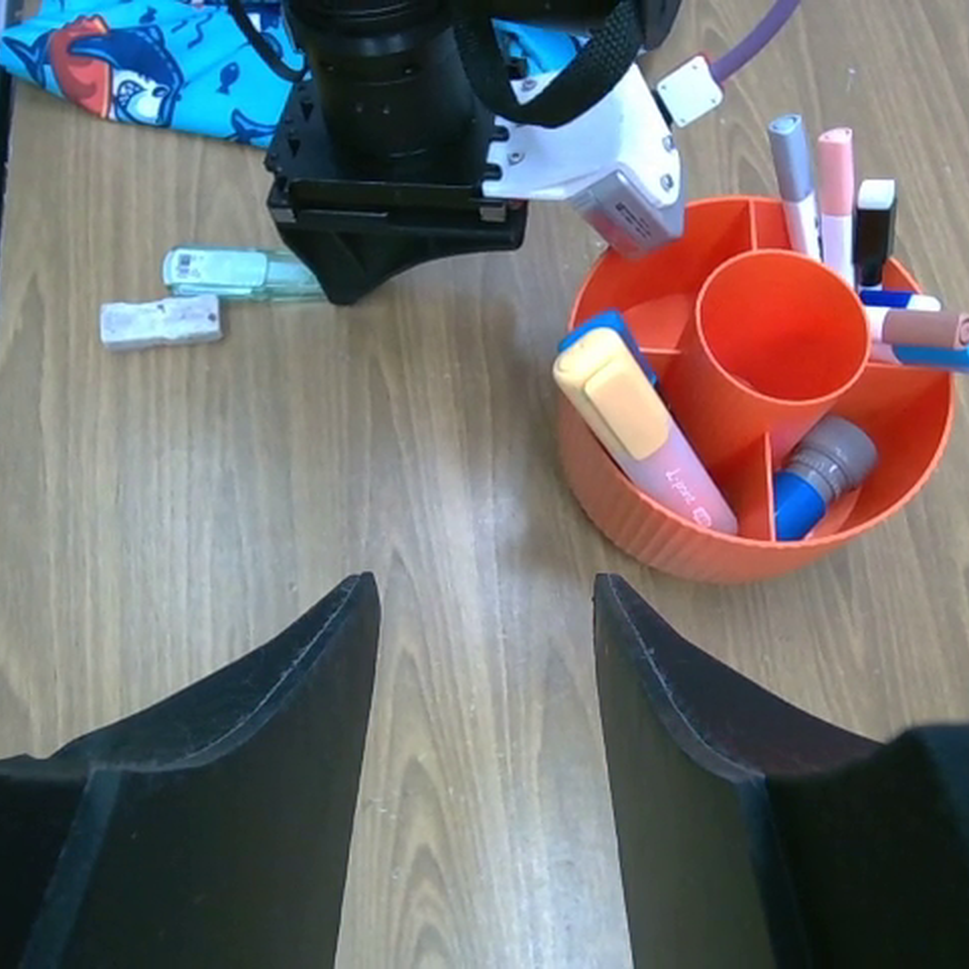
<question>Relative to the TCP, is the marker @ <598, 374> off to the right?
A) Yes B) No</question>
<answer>A)</answer>
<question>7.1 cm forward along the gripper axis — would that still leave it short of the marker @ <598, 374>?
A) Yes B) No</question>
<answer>A)</answer>
